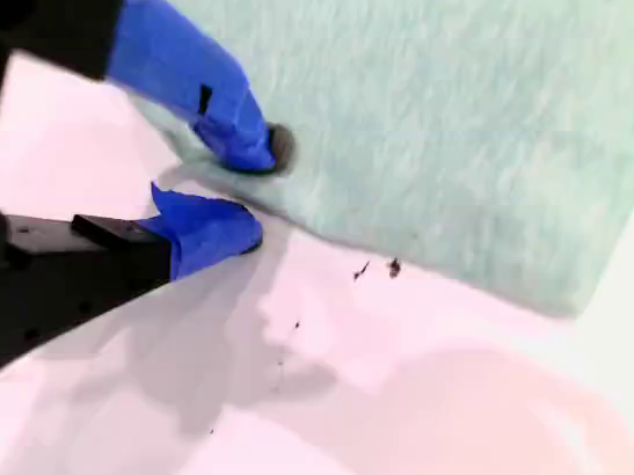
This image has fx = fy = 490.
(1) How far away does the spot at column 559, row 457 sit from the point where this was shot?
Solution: 10.0 cm
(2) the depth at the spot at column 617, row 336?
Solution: 10.3 cm
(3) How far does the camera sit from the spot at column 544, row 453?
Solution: 10.1 cm
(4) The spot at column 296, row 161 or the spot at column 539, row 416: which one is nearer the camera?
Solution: the spot at column 539, row 416
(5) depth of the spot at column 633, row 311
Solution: 10.3 cm
